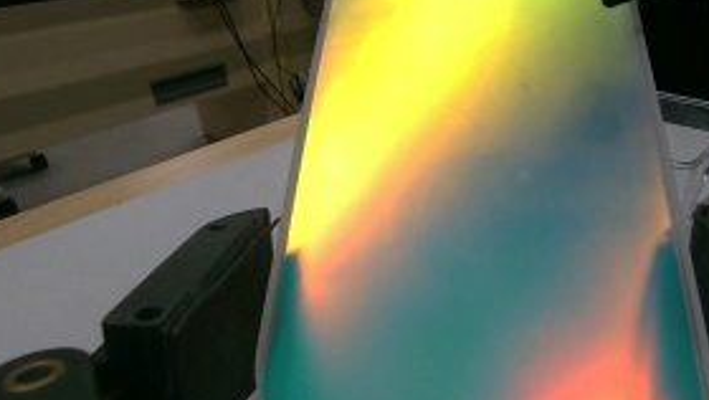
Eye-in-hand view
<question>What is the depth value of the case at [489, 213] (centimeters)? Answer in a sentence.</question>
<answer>The case at [489, 213] has a depth from the camera of 8.9 cm.</answer>
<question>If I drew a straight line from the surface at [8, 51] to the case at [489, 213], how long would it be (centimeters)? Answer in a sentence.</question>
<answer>The case at [489, 213] lies at a distance from the surface at [8, 51] of about 144.6 cm.</answer>
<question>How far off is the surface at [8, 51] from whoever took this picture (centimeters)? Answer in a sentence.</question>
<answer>From the lens, the surface at [8, 51] is about 127.9 cm away.</answer>
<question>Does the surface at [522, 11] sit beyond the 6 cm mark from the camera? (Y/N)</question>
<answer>Y</answer>
